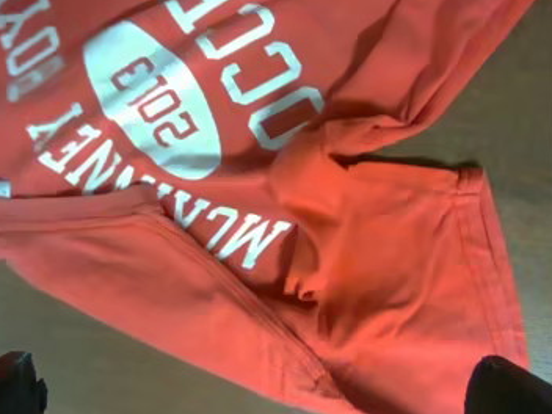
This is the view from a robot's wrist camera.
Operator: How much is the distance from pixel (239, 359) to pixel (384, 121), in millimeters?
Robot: 184 mm
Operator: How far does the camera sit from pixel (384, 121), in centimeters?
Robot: 34 cm
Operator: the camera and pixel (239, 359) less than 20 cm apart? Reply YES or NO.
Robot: NO
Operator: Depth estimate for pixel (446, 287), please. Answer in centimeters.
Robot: 34 cm
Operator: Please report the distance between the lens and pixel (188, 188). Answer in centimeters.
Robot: 34 cm
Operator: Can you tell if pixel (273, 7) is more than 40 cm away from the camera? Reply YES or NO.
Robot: NO
